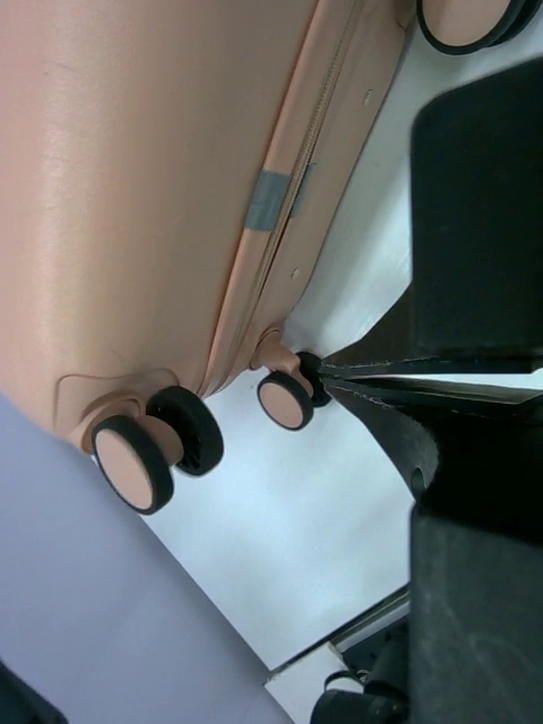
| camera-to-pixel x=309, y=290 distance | 15.2 inches |
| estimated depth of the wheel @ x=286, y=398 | 14.0 inches |
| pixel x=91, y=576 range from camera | 24.8 inches |
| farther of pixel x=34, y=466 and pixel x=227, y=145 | pixel x=34, y=466 |
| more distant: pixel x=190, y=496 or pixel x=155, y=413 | pixel x=190, y=496 |
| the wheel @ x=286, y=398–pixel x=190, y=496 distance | 11.8 inches |
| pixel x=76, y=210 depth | 6.9 inches |
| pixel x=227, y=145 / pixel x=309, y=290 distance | 7.9 inches |
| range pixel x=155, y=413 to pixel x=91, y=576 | 20.1 inches |
